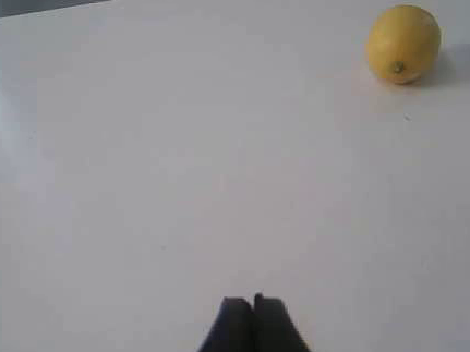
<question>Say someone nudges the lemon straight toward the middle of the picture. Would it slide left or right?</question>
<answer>left</answer>
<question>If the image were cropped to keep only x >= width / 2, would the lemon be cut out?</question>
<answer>no</answer>
